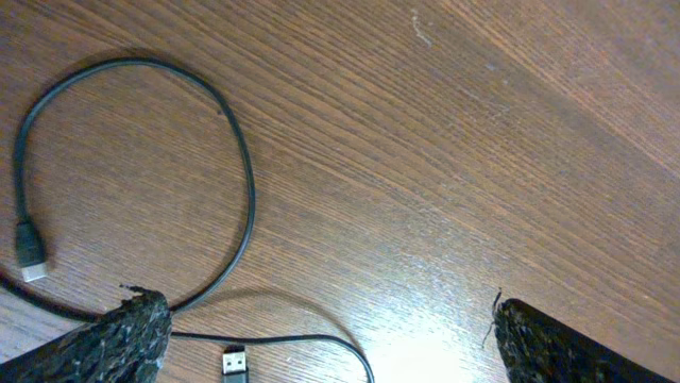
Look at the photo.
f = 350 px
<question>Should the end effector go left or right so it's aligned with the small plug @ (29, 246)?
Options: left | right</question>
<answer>left</answer>
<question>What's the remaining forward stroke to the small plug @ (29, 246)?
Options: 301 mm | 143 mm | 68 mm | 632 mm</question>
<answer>68 mm</answer>
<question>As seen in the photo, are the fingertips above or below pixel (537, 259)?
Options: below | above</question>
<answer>below</answer>
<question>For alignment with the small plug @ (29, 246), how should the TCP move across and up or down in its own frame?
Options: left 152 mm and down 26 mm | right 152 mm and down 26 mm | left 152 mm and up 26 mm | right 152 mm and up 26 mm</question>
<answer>left 152 mm and down 26 mm</answer>
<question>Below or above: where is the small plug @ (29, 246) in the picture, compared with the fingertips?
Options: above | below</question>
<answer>above</answer>
